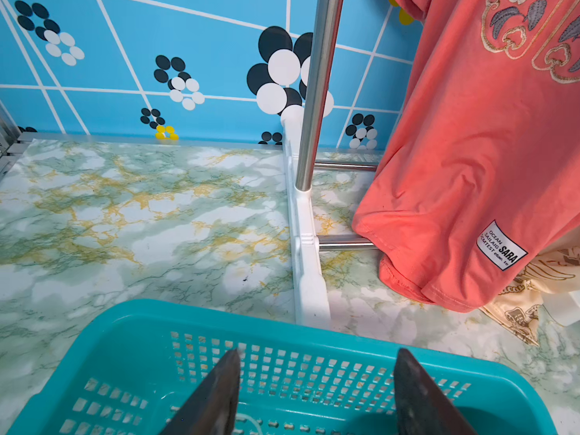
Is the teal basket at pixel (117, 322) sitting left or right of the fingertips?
That's left.
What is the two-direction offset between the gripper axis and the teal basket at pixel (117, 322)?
The in-plane displacement from the gripper axis to the teal basket at pixel (117, 322) amounts to 13.9 centimeters left and 6.3 centimeters down.
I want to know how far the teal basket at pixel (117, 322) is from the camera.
The camera is 18.8 centimeters from the teal basket at pixel (117, 322).
